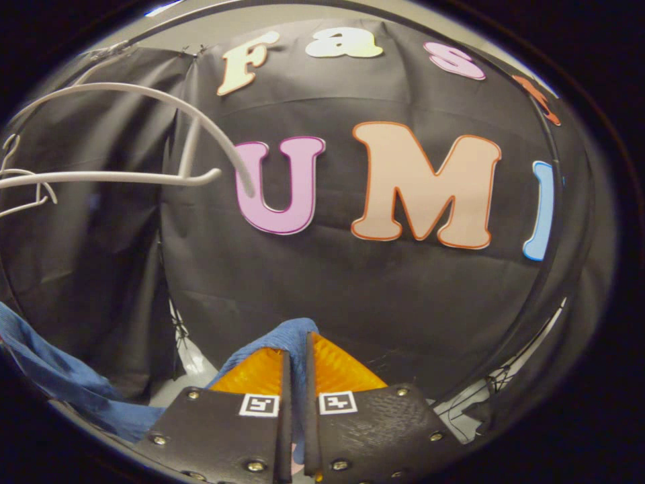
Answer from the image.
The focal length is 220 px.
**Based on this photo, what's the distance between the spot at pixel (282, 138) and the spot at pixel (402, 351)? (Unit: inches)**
Around 29.1 in

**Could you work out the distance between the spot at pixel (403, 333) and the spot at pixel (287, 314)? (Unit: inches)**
Around 13.4 in

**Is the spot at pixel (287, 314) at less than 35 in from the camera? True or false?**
True

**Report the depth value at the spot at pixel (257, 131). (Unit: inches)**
Around 19.8 in

